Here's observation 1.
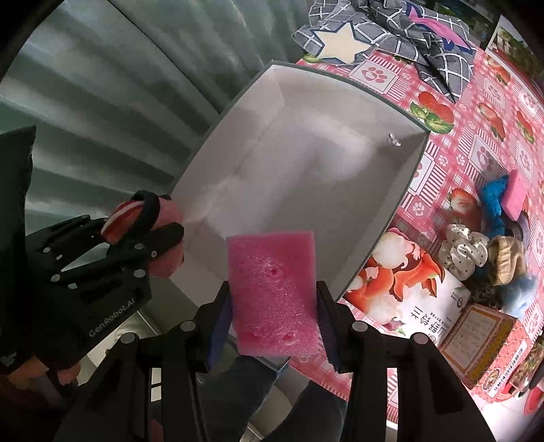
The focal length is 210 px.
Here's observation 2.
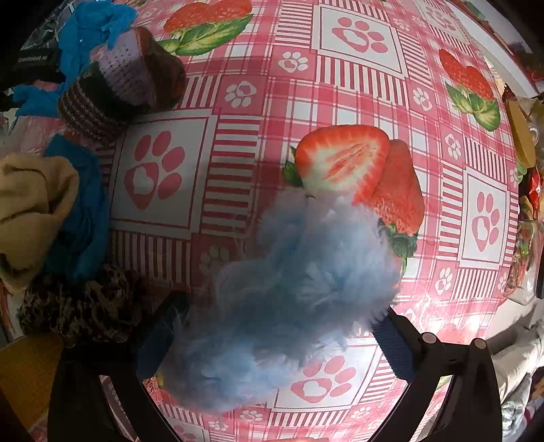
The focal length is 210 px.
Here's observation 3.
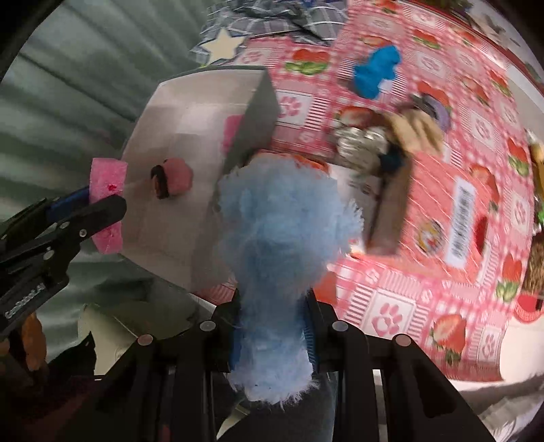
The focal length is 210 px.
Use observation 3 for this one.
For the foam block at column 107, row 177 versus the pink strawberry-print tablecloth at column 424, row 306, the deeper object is the pink strawberry-print tablecloth.
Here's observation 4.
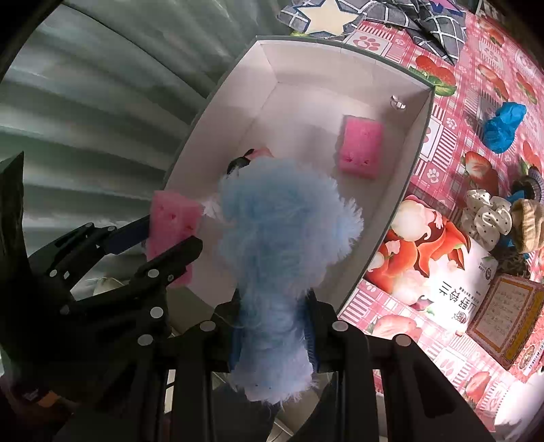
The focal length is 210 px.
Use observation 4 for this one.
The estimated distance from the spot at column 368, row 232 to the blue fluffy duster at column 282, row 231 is 6.7 inches.
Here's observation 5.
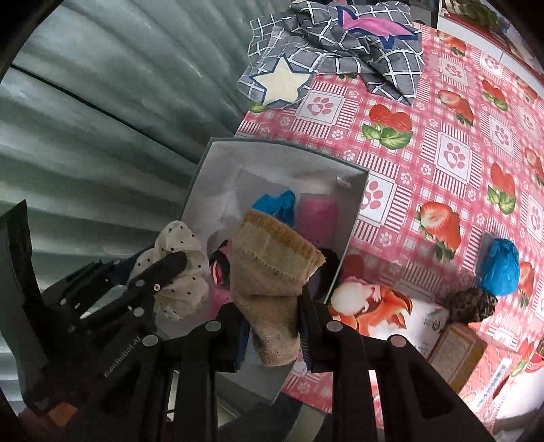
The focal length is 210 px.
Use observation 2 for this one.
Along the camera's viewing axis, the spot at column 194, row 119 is 7.4 inches out.
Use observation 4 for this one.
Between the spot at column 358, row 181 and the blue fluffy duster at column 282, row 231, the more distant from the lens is the spot at column 358, row 181.
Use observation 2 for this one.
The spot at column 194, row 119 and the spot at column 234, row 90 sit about 2.1 inches from each other.
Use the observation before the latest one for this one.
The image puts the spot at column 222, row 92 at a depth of 7.4 inches.
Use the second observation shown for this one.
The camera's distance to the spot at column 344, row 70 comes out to 7.4 inches.
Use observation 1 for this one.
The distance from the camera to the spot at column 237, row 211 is 11.6 inches.
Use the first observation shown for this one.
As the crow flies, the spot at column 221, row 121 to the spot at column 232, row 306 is 7.8 inches.
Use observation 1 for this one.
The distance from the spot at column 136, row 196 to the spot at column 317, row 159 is 9.0 inches.
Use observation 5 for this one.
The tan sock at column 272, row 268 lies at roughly 3.6 inches from the camera.
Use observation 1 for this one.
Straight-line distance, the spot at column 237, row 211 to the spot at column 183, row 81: 21.3 inches.
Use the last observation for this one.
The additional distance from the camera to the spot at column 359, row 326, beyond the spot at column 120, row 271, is 2.6 inches.
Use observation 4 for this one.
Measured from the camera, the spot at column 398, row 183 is 6.4 inches away.
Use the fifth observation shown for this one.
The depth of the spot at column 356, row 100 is 11.5 inches.
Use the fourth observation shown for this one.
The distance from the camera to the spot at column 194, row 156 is 8.4 inches.
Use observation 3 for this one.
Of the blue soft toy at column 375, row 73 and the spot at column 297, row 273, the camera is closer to the spot at column 297, row 273.
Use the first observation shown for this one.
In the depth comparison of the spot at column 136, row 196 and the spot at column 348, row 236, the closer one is the spot at column 136, row 196.
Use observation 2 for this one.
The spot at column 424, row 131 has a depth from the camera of 7.7 inches.
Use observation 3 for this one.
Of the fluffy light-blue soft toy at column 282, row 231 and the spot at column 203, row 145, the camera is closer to the fluffy light-blue soft toy at column 282, row 231.
